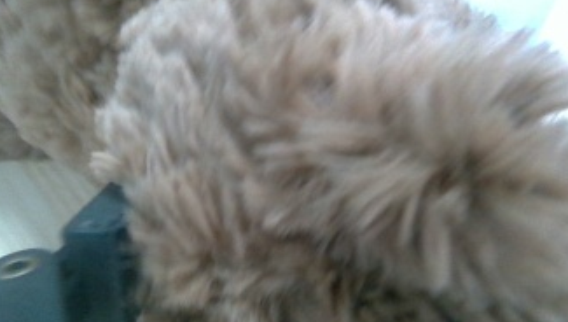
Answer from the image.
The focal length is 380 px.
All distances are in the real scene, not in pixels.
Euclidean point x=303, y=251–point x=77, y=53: 11.7 centimeters
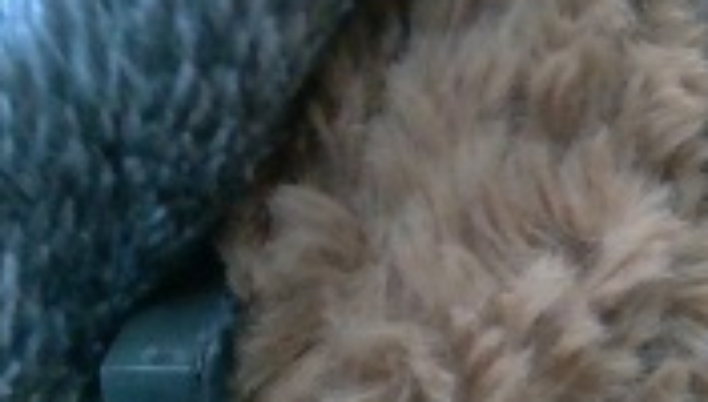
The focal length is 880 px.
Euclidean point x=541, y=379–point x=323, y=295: 2.0 centimeters
